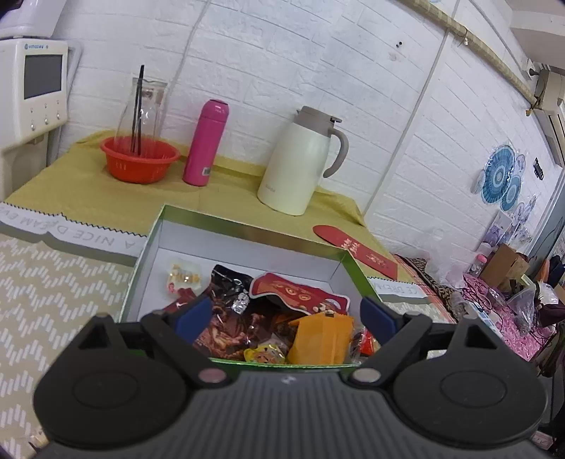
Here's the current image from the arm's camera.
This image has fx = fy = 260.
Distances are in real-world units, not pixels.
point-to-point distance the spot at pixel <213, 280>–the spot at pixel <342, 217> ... 55.8 cm
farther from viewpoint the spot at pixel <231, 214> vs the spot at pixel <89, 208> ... the spot at pixel <231, 214>
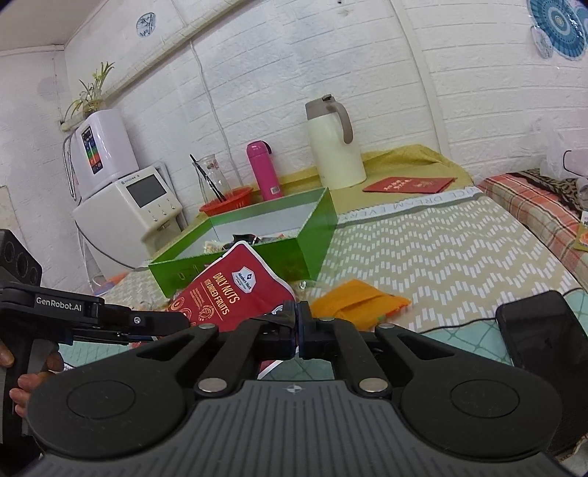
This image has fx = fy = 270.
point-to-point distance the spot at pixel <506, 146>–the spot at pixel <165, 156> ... 123.3 cm
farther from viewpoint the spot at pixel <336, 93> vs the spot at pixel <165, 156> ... the spot at pixel <165, 156>
